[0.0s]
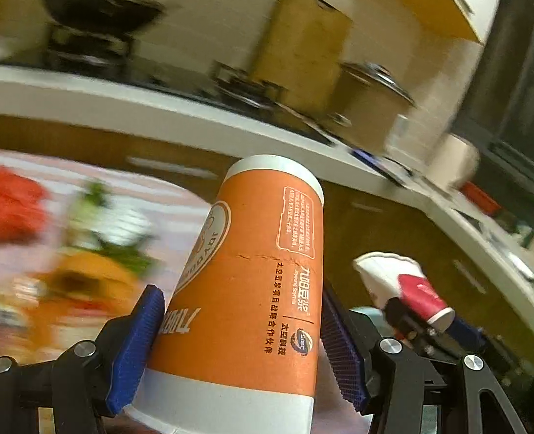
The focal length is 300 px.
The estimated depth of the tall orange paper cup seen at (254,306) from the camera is 3.5 inches.
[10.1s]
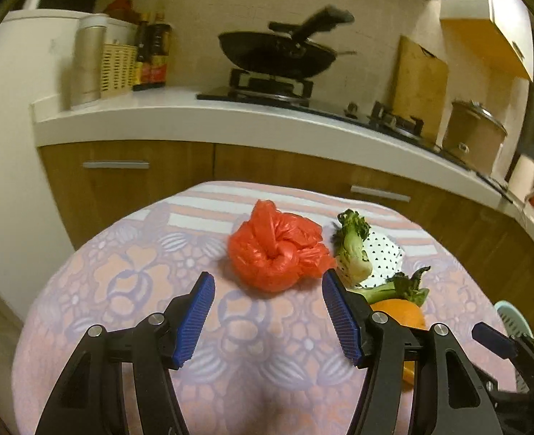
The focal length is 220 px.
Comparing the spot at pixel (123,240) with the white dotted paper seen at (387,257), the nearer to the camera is the spot at pixel (123,240).
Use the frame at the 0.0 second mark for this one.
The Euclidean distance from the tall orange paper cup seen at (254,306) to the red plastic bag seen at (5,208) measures 10.3 inches.
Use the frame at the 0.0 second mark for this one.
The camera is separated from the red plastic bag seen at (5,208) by 7.8 inches.
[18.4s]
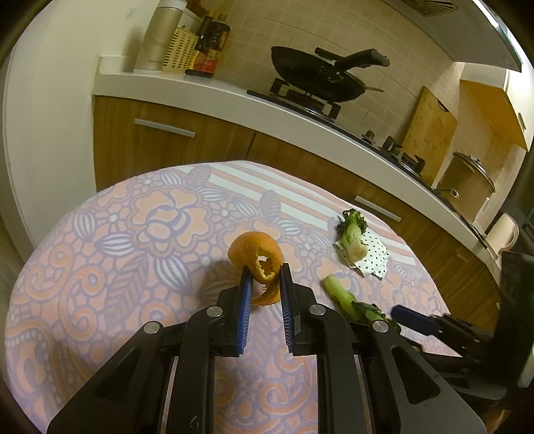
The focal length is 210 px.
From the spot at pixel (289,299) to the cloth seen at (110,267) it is 5.3 inches.
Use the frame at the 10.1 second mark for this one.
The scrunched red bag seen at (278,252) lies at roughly 6.8 inches from the camera.
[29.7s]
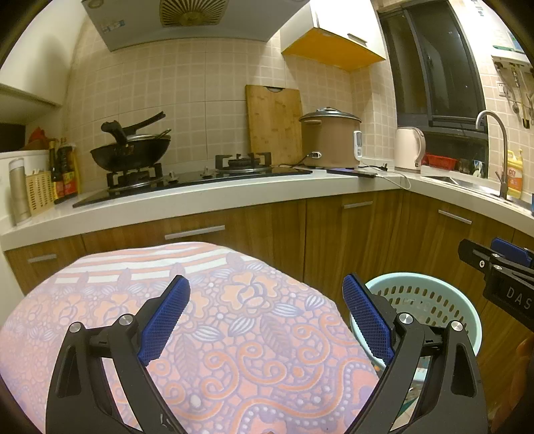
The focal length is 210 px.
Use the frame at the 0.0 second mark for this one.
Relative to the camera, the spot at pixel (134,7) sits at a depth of 16.9 inches.
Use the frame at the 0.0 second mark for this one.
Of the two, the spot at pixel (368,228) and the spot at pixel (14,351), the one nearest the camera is the spot at pixel (14,351).
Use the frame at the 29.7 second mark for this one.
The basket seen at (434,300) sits 12.3 inches from the camera.
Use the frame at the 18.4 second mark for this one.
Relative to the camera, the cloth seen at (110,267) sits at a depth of 4.8 inches.
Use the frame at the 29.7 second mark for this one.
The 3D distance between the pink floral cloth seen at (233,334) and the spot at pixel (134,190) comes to 19.1 inches.
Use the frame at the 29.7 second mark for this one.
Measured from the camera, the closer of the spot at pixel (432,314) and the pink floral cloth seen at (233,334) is the pink floral cloth seen at (233,334).
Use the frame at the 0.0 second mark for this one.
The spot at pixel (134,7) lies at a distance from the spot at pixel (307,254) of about 22.9 inches.
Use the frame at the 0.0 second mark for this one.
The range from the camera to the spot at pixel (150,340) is 3.6 inches.
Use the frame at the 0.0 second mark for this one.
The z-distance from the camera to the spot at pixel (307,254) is 4.3 inches.
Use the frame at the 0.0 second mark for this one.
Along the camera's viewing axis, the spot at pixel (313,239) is 4.6 inches out.
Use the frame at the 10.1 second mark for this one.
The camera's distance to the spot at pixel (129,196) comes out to 13.7 inches.
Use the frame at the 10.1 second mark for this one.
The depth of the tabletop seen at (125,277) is 6.4 inches.
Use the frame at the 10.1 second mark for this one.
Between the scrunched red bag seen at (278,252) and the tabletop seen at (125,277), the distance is 5.4 inches.
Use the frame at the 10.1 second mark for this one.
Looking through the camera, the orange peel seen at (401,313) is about 5.2 inches away.
